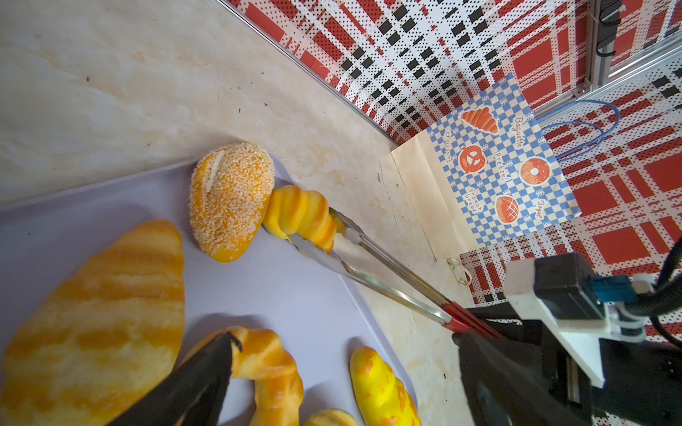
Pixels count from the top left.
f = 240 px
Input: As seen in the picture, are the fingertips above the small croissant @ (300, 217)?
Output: no
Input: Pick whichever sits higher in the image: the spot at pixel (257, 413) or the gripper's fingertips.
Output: the gripper's fingertips
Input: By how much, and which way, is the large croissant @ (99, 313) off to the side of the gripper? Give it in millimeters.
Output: left by 121 mm
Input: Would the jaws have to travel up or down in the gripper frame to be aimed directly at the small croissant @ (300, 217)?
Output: down
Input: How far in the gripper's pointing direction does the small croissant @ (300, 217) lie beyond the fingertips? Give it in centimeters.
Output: ~14.8 cm
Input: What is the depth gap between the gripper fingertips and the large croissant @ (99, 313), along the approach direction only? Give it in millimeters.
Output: ~25 mm
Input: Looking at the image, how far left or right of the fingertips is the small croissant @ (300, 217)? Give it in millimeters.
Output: left by 42 mm
